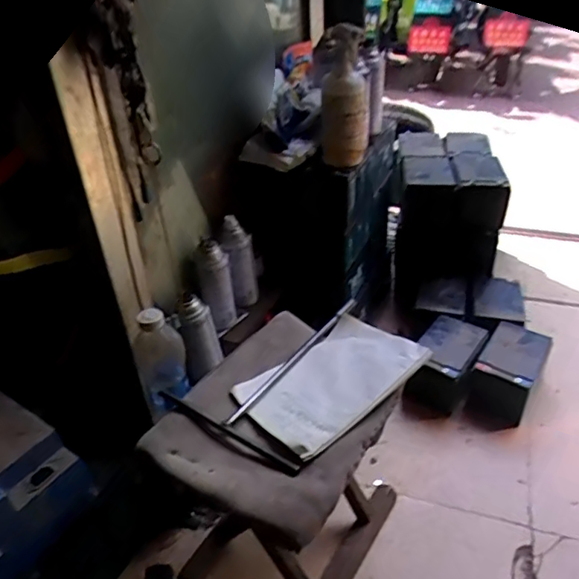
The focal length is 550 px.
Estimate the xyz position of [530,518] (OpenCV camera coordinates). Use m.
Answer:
(0.359, 0.340, 0.814)

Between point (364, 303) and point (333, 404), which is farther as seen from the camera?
point (364, 303)

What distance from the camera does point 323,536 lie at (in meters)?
0.801

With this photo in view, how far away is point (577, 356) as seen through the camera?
3.521 ft

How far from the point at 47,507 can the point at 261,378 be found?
27.7 cm

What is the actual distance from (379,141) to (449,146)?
0.283 metres

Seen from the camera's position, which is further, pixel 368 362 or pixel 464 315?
pixel 464 315

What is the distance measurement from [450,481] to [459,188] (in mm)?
545

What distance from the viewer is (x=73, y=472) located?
0.618 metres

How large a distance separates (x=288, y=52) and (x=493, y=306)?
625 mm

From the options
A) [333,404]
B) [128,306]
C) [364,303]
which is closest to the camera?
[333,404]

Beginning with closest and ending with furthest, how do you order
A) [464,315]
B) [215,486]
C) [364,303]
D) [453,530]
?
[215,486] < [453,530] < [464,315] < [364,303]

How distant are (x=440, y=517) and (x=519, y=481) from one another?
0.144 meters

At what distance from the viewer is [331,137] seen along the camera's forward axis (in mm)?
889

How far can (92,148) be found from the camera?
627 mm

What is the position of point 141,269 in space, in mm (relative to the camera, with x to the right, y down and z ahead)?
(-204, -27, 750)

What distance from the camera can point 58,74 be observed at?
0.563 metres

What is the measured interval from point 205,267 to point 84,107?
32.1cm

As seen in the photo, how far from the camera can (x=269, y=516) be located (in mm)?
532

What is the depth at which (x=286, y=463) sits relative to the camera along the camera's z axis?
1.895 feet

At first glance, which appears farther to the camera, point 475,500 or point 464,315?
point 464,315

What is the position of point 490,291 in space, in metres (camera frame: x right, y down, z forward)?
(0.412, 0.004, 1.121)

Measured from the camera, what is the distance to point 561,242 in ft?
4.904
